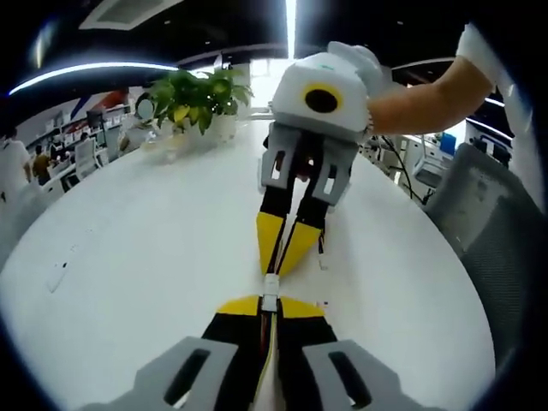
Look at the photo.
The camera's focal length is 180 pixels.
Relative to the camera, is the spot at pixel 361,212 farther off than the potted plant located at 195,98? Nope.
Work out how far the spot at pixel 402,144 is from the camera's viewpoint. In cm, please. The camera is 254.5cm from the spot at pixel 402,144.
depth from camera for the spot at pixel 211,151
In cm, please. Roughly 55.6cm.
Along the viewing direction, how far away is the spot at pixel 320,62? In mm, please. That's 93mm.
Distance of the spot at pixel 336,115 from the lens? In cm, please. It's 11.2cm away.
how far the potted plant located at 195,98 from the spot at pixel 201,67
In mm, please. They're about 5893mm apart.
